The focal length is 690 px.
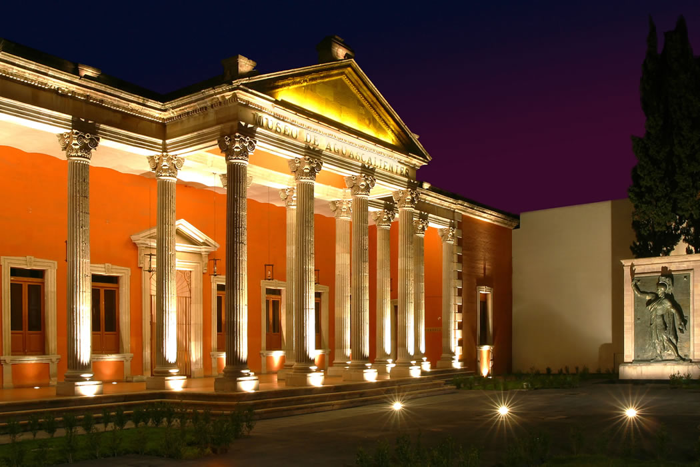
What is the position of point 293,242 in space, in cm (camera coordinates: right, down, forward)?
(-182, 29, 2231)

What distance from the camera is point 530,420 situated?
47.7 ft

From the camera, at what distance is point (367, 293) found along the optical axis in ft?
71.6

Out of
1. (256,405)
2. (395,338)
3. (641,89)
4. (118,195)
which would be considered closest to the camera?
(256,405)

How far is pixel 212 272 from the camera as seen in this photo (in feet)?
78.0

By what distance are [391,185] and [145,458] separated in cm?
1448

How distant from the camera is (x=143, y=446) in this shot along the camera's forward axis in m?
10.6

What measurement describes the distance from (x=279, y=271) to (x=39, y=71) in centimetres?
1300

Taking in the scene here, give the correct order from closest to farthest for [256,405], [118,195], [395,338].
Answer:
1. [256,405]
2. [118,195]
3. [395,338]

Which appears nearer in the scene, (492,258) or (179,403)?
(179,403)

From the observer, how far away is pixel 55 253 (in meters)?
19.0

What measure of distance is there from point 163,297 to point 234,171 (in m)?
3.70

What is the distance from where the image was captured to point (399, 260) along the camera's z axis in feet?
78.1

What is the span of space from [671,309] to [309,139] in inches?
485

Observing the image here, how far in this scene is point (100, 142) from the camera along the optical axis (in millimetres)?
16969

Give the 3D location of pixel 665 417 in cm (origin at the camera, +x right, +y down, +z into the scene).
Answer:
(650, 378, 1423)

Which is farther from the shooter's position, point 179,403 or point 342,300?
point 342,300

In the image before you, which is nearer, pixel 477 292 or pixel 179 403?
pixel 179 403

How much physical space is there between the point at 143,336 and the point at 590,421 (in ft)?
43.4

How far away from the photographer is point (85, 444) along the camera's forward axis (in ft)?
34.3

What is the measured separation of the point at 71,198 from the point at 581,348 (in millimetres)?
22646

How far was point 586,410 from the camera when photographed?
16156 mm

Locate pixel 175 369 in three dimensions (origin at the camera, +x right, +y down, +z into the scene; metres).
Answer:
(-4.41, 3.42, 17.41)
